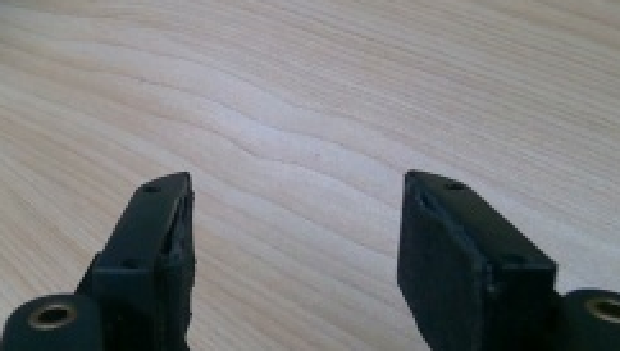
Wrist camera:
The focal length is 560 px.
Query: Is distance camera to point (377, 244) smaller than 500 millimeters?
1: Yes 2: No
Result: 1
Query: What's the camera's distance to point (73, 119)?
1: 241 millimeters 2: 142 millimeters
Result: 1
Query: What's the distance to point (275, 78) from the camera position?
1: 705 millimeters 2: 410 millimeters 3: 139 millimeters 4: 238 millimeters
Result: 4
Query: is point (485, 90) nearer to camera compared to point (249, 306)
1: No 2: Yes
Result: 1
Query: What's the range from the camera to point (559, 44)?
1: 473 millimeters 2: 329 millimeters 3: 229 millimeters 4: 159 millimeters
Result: 3
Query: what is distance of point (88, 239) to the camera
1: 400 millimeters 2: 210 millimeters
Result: 2
